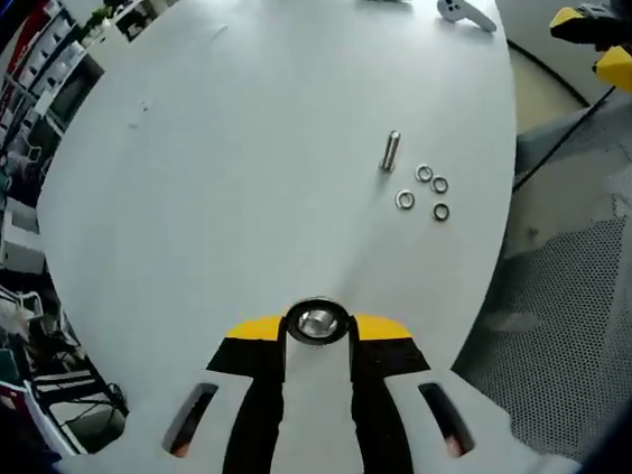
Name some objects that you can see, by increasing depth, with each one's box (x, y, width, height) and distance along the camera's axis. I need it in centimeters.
- silver metal ring: [433, 202, 16, 20]; 21.6 cm
- silver metal bolt: [380, 130, 20, 43]; 22.3 cm
- silver metal ring: [430, 176, 18, 18]; 22.4 cm
- silver metal ring: [396, 189, 19, 21]; 22.5 cm
- silver metal ring: [415, 165, 19, 18]; 22.9 cm

